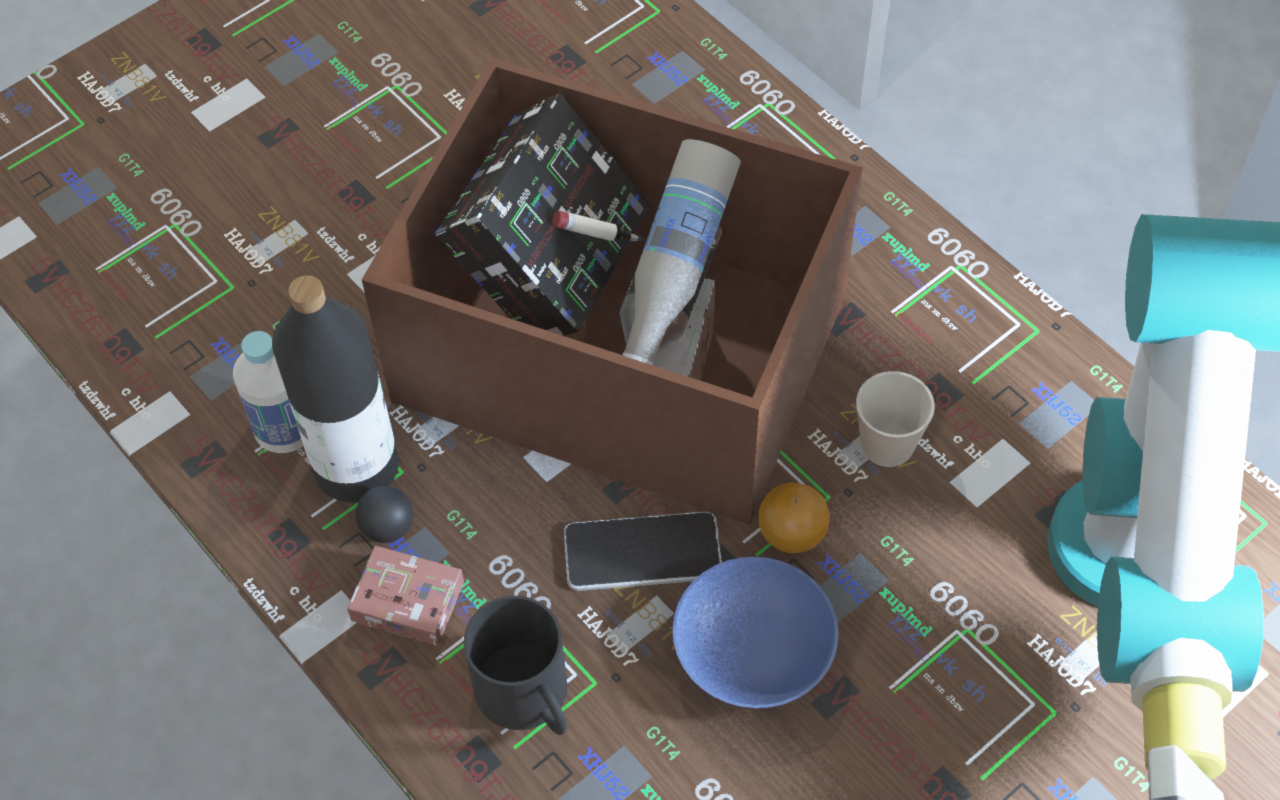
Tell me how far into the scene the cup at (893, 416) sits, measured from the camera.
Approx. 1.92 meters.
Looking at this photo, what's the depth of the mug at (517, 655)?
Approx. 1.80 meters.
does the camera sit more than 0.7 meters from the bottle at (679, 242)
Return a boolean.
True
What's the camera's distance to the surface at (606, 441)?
Approx. 1.85 meters.
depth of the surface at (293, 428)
Approx. 1.90 meters.
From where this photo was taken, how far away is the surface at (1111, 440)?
Approx. 1.66 meters.
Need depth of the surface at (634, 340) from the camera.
Approx. 1.77 meters.
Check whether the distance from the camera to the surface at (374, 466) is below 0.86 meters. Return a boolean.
False
